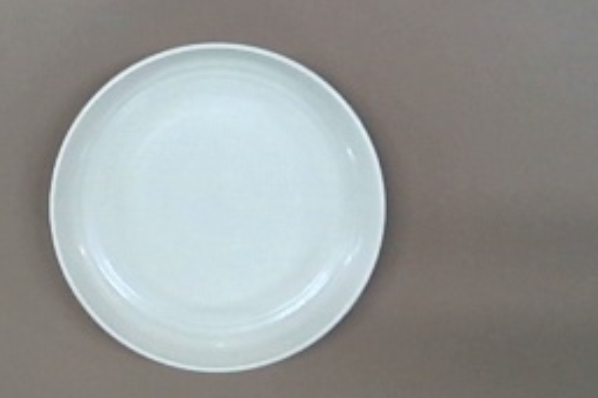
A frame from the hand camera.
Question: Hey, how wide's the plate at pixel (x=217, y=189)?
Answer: 198 millimeters

